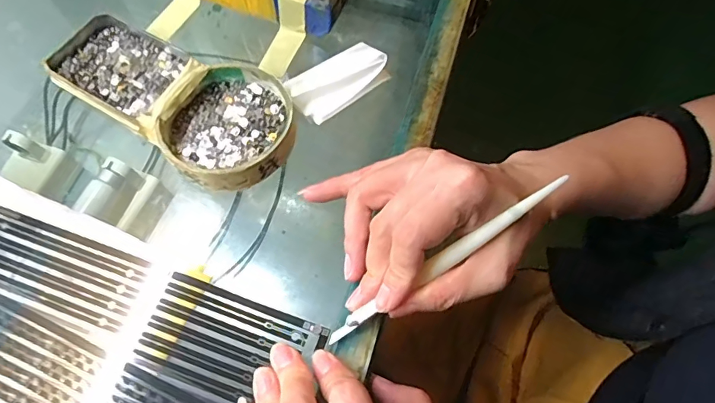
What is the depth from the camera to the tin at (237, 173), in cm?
29.0
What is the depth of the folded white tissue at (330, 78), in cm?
31.0
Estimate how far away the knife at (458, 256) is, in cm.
24.4
